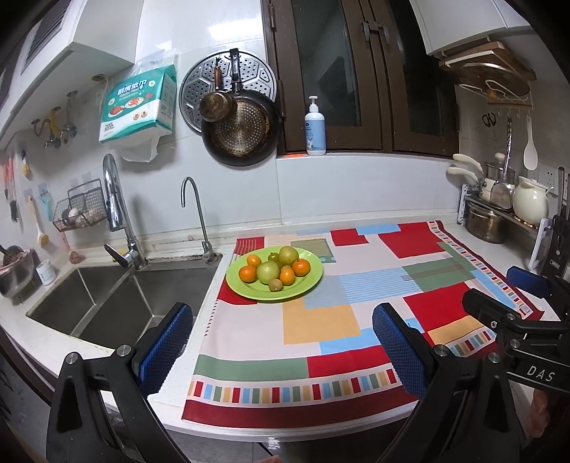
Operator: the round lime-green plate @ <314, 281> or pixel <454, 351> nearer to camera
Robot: Pixel <454, 351>
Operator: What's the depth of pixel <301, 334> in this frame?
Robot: 13.3in
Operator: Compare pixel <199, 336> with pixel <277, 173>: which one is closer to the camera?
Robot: Pixel <199, 336>
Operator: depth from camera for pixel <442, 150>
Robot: 25.5in
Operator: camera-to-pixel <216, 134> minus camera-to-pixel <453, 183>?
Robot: -4.2in
